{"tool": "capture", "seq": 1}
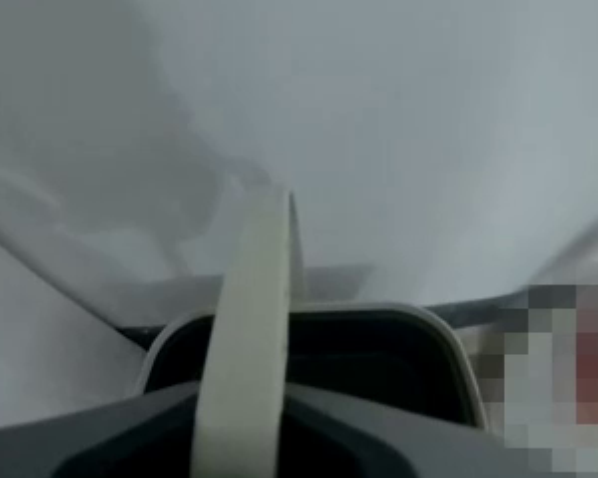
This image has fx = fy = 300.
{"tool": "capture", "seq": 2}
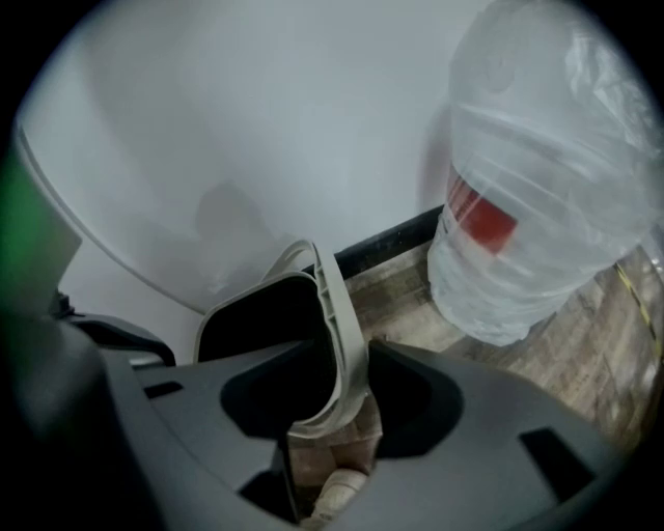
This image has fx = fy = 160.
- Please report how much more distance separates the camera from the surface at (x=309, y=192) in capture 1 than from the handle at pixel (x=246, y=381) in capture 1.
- Roughly 13.0 cm farther from the camera.
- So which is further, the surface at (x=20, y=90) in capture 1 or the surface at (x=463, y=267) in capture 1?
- The surface at (x=463, y=267) in capture 1 is further away.
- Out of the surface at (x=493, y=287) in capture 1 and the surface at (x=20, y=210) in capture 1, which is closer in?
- The surface at (x=20, y=210) in capture 1 is closest.
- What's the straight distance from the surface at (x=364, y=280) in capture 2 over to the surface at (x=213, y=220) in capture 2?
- Looks like 34.6 cm.
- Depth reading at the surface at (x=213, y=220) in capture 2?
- Estimated at 20.9 cm.
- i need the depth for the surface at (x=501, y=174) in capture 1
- 21.7 cm.
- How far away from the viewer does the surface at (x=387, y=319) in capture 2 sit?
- Approximately 32.8 cm.
